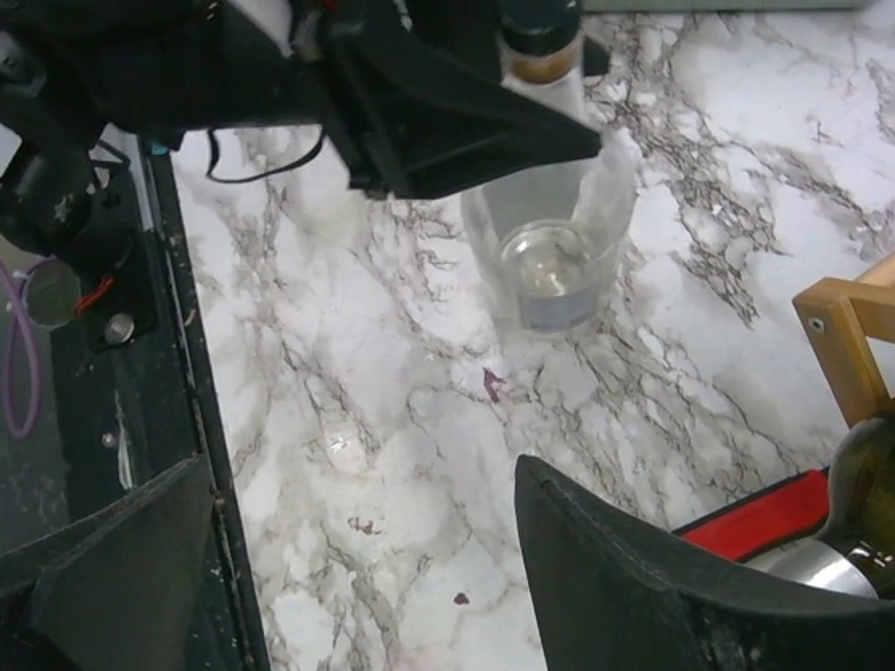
Suppose the robot spins its wrist half a turn around the camera's viewing axis. Would the black cap at x=538, y=28 then appear right or left of the wine bottle at x=850, y=559? right
If the picture were mirrored top-to-bottom, would the wine bottle at x=850, y=559 then sit nearer the top edge than the black cap at x=538, y=28? yes
Nudge the wine bottle at x=850, y=559 a little leftward in the picture: are the black cap at x=538, y=28 and the wine bottle at x=850, y=559 then closer together or further apart? closer together
Suppose the picture is drawn on a screen starting at its bottom row. Which shows up first, the black cap at x=538, y=28 or the wine bottle at x=850, y=559? the wine bottle
